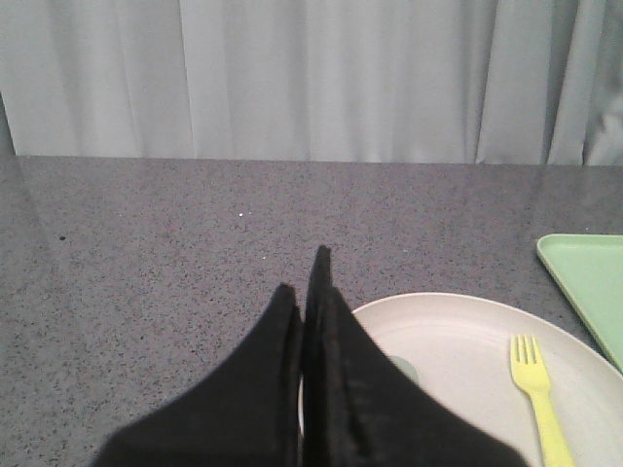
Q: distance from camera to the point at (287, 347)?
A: Somewhere near 0.091 metres.
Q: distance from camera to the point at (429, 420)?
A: Somewhere near 0.066 metres.
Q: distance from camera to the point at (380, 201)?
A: Somewhere near 0.640 metres.
